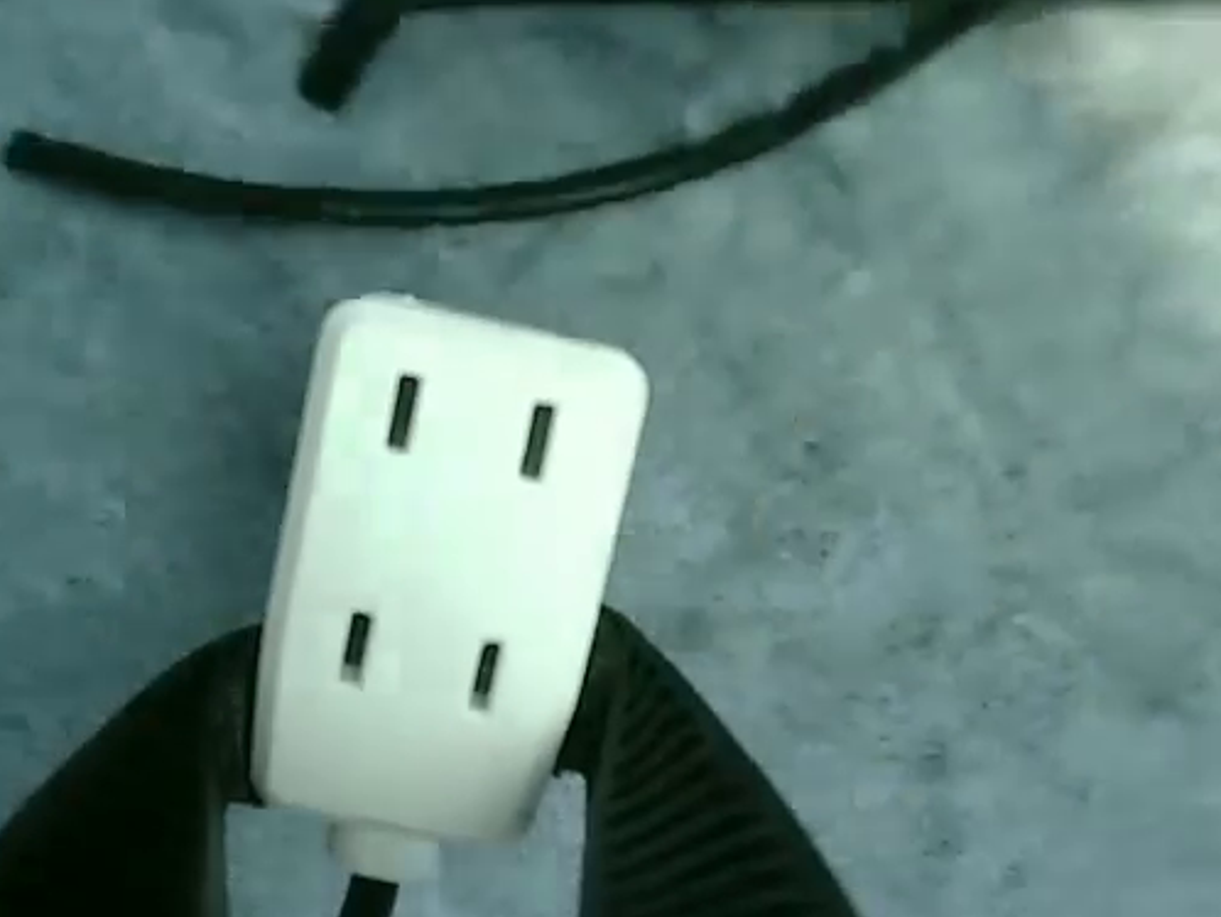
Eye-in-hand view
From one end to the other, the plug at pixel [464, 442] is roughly 59 mm.
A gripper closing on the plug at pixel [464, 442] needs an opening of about 32 mm.
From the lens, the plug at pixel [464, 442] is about 105 mm away.
